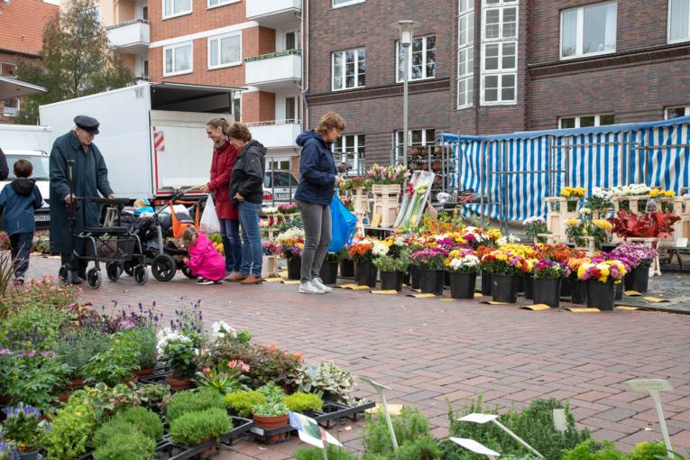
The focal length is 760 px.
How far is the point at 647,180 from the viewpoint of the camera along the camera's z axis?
1477 cm

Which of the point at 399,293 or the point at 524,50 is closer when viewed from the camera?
the point at 399,293

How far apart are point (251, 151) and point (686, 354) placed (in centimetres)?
611

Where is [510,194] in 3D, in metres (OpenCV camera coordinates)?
(3.98, -0.85, 18.25)

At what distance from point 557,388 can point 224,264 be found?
654cm

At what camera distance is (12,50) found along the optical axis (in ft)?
168

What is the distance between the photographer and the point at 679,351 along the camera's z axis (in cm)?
624

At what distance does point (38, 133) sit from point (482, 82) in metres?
14.4

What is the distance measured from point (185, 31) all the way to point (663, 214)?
106 ft

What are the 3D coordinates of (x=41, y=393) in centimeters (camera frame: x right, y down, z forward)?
(-155, 84, 389)

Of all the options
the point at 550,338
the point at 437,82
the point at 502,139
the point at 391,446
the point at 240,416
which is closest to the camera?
the point at 391,446

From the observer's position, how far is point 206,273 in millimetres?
10680

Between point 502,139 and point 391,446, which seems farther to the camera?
point 502,139

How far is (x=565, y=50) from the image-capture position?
2512 cm

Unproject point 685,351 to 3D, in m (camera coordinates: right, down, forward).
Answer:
(2.79, 0.99, 6.24)

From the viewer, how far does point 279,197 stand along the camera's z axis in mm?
25641

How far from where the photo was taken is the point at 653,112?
22875 millimetres

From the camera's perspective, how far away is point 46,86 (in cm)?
3269

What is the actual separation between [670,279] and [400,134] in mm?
19694

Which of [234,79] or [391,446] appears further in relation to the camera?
[234,79]

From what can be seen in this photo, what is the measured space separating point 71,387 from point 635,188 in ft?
33.9

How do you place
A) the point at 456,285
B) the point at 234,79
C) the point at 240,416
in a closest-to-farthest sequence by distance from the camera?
the point at 240,416
the point at 456,285
the point at 234,79

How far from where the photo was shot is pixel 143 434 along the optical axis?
3574 millimetres
